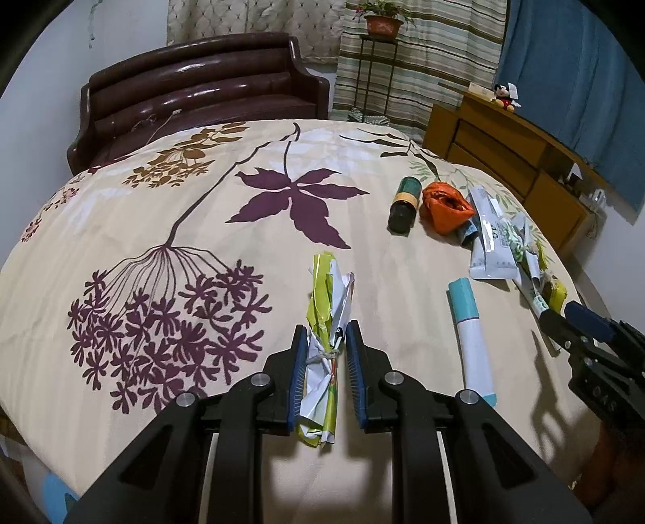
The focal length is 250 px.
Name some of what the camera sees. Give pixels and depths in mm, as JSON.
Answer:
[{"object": "bed", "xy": [141, 210], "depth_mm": 191}]

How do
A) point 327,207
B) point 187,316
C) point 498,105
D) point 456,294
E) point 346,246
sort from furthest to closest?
1. point 498,105
2. point 327,207
3. point 346,246
4. point 456,294
5. point 187,316

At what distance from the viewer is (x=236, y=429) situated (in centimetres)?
5.4

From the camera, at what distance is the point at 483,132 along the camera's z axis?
3.628ft

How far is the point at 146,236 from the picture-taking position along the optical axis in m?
0.167

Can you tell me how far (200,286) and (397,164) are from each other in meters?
0.267

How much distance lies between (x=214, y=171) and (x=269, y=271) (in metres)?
0.166

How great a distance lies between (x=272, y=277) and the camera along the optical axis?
15.6 centimetres

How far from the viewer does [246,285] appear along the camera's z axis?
150 mm

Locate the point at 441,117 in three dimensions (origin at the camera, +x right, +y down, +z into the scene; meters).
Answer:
(0.828, -1.108, 1.395)

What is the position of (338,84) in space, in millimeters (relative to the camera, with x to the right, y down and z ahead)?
(108, -1734, 1823)

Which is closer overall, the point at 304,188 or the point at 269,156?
the point at 304,188

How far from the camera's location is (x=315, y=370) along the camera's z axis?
0.336 feet

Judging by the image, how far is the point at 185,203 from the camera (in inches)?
7.88

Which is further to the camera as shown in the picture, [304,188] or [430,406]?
[304,188]

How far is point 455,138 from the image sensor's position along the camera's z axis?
53.33 inches

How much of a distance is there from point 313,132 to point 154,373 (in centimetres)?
40.8

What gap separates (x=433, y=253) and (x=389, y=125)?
2.055 meters
